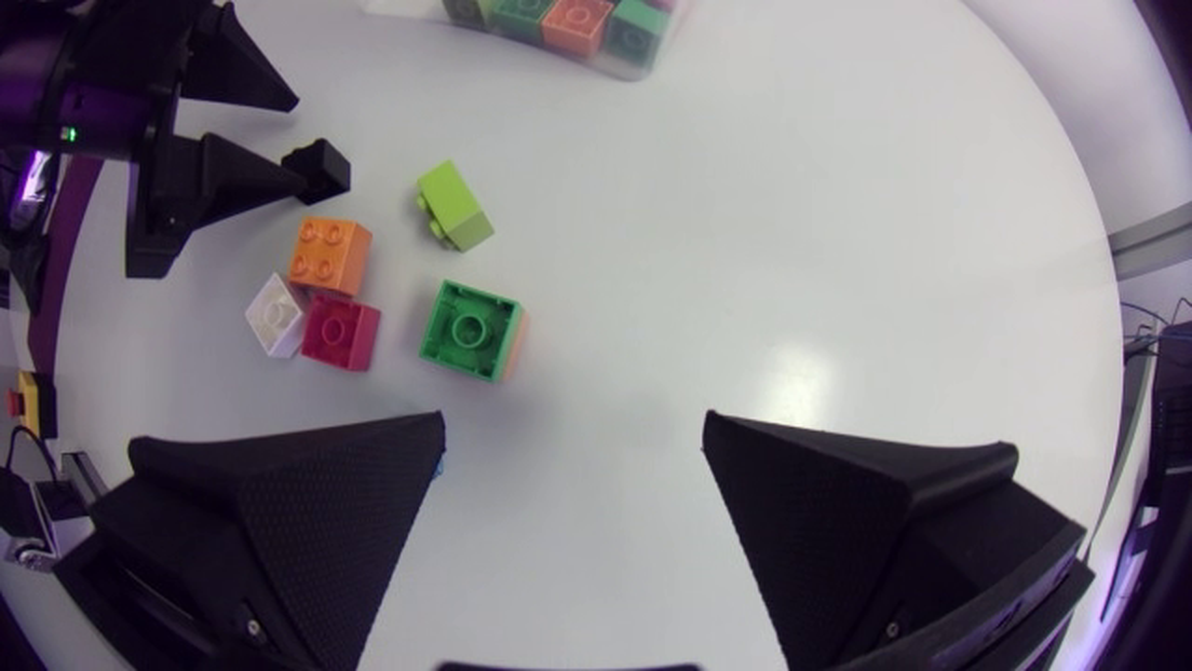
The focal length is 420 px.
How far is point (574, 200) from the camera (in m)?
0.206
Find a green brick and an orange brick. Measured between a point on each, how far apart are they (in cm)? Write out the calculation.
Green brick: at (470, 342), depth ≈ 16.3 cm
Orange brick: at (328, 258), depth ≈ 16.1 cm
Difference in the image plane ≈ 7.5 cm
Depth difference = 16.3 − 16.1 = 0.2 cm
Straight-line distance = √(difference in the image plane² + depth difference²) = √(7.5² + 0.2²) = 7.5 cm
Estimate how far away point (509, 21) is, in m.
0.201
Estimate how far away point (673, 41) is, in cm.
22.1
